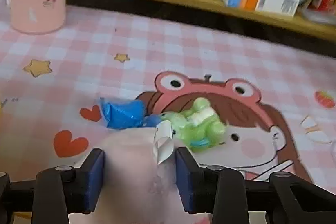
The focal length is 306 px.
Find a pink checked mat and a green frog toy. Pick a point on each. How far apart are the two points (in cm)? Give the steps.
Pink checked mat: at (222, 61), depth: about 43.2 cm
Green frog toy: at (198, 126), depth: about 27.3 cm
Difference across the image: about 9.6 cm
Depth difference = 43.2 - 27.3 = 15.9 cm
Distance = sqrt(difference across the image^2 + depth difference^2) = sqrt(9.6^2 + 15.9^2) = 18.6 cm
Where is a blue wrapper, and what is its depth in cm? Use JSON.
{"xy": [120, 114], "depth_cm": 29.2}
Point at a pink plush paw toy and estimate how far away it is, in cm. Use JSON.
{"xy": [136, 167], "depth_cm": 12.2}
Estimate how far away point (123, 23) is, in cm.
47.5
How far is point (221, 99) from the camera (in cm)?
36.5
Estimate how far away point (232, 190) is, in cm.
8.4
